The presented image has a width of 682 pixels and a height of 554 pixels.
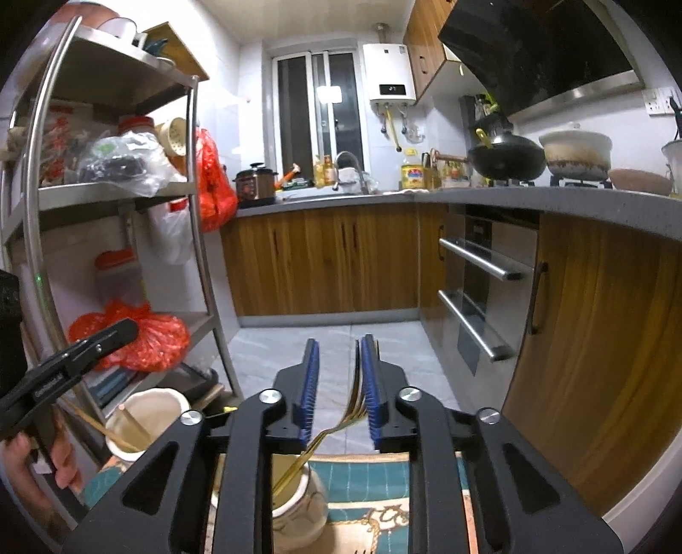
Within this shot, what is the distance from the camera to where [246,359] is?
1.337m

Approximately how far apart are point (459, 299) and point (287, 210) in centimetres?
104.0

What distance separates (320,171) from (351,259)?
0.865 metres

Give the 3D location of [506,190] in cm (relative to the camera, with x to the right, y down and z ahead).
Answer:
(34.9, -19.4, 45.2)

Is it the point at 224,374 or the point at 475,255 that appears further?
the point at 224,374

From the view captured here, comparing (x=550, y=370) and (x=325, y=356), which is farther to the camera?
(x=325, y=356)

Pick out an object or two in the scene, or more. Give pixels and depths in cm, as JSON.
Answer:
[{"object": "patterned mat", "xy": [367, 482], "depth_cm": 20.7}]

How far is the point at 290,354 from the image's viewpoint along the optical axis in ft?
4.514

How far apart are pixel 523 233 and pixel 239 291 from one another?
157.7 cm

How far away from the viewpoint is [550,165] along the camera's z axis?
1.655ft

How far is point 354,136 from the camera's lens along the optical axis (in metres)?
1.919

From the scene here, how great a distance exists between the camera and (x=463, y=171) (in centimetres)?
149.7

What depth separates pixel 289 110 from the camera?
1864 millimetres

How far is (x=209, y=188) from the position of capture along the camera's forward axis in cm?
119.7

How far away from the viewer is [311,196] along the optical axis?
6.245 feet

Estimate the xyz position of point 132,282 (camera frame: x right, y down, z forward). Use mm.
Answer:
(-657, 3, 633)

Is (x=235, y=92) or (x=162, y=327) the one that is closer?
(x=162, y=327)

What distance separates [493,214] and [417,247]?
87.7cm
